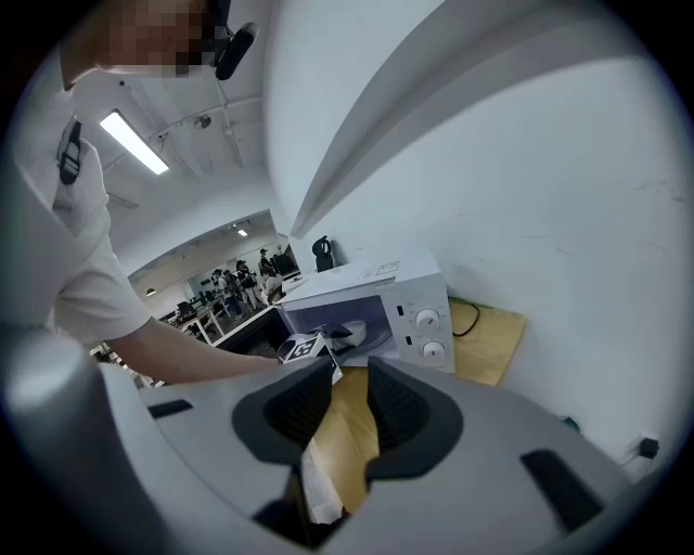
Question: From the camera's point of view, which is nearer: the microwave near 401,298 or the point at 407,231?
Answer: microwave near 401,298

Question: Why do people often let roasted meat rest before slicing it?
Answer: So it keeps its juices

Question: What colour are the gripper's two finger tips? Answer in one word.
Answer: Black

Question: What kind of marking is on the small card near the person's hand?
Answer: A black and white square code

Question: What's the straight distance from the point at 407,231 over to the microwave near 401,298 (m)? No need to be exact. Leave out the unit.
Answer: 0.49

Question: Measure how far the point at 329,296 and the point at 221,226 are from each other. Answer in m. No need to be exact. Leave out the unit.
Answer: 3.51

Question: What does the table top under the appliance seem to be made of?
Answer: It seems to be made of light-coloured wood.

